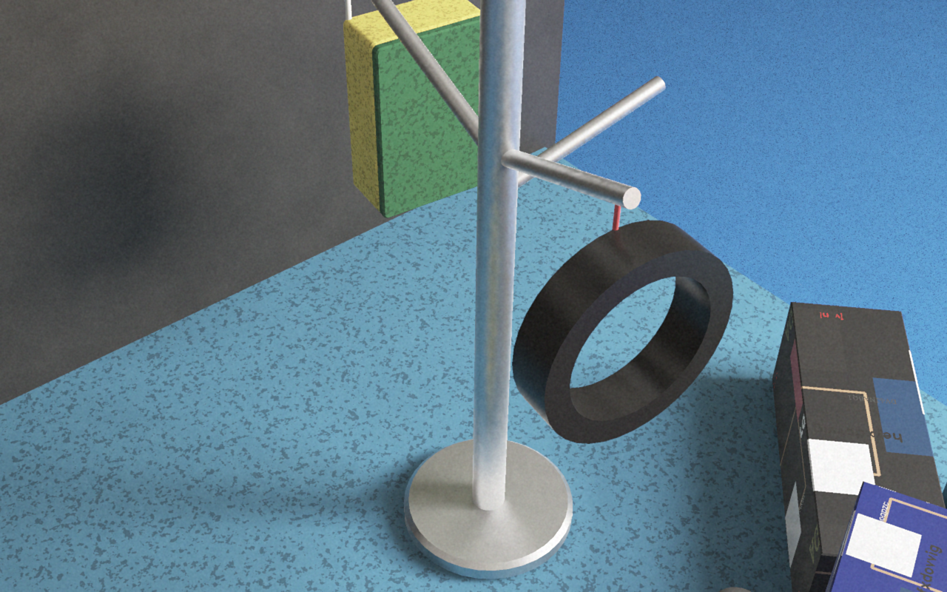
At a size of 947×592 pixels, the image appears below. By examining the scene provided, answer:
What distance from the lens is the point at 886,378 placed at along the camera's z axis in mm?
721

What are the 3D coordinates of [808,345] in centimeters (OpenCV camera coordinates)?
(20.7, 3.1, 74.2)

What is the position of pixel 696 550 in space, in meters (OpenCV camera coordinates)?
(0.132, 0.150, 0.711)

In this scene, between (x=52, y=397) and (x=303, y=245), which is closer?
(x=52, y=397)

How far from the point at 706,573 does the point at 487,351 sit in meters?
0.197

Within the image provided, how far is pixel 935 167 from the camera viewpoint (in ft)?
6.983

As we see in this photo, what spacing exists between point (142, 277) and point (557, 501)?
0.322 m

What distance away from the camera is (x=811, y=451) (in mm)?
676

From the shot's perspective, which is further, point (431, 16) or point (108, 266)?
point (108, 266)

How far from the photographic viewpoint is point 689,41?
96.96 inches

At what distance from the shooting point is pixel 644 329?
857 mm

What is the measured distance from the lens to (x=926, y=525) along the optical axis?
538mm

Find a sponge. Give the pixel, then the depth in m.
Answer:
[406,108], 0.660 m

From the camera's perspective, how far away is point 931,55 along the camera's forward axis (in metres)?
2.432

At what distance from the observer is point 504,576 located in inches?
27.17

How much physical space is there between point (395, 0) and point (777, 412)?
15.04 inches

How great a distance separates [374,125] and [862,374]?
12.86 inches

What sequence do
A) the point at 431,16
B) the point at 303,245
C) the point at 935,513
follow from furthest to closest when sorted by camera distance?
the point at 303,245 > the point at 431,16 > the point at 935,513
